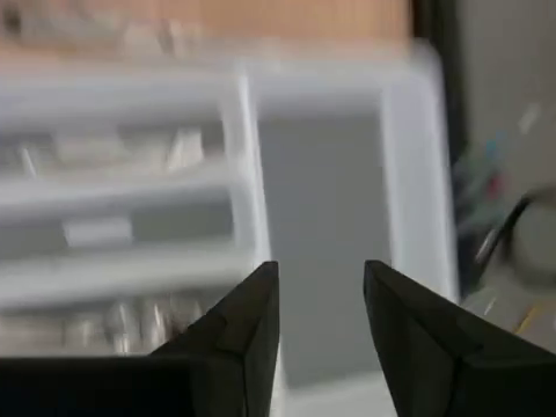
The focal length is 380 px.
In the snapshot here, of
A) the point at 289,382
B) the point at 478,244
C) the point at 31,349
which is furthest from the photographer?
the point at 478,244

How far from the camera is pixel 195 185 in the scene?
0.253 metres

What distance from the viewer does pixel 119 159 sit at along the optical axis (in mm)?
243

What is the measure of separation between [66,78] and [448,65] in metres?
0.259

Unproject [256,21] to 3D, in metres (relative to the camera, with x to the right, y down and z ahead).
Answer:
(-0.015, -0.130, 0.262)

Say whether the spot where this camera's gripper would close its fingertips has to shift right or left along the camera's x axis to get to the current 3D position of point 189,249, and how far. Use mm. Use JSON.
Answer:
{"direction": "left", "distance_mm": 71}

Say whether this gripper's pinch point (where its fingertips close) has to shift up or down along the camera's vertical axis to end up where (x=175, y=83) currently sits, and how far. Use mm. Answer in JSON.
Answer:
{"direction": "up", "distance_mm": 94}

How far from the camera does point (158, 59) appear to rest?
25.0 cm

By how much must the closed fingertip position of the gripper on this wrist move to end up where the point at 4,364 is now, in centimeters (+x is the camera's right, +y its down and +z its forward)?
(-3.7, -0.5, -7.4)

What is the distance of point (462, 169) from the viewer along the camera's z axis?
0.951ft

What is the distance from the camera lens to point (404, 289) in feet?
0.281

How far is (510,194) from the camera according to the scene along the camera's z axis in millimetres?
302

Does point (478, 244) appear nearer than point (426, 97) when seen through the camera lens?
No

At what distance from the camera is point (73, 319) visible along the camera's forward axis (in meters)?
0.238

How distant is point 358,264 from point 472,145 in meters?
0.131

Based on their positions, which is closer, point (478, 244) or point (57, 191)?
point (57, 191)

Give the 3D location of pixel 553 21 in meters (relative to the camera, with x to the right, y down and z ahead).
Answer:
(0.224, -0.153, 0.303)

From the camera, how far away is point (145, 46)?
0.816ft

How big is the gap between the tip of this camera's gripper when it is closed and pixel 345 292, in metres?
0.176

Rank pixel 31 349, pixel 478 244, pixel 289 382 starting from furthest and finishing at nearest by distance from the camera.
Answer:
1. pixel 478 244
2. pixel 289 382
3. pixel 31 349

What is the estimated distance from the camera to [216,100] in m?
0.242

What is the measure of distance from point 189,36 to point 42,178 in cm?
13.3

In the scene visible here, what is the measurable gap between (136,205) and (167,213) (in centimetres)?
2.1

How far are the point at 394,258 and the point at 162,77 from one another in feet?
0.660

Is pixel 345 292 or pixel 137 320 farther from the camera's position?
pixel 345 292

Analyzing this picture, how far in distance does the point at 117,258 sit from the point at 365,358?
0.629 ft

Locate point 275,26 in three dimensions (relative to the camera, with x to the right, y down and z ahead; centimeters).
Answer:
(-0.2, -12.8, 26.4)
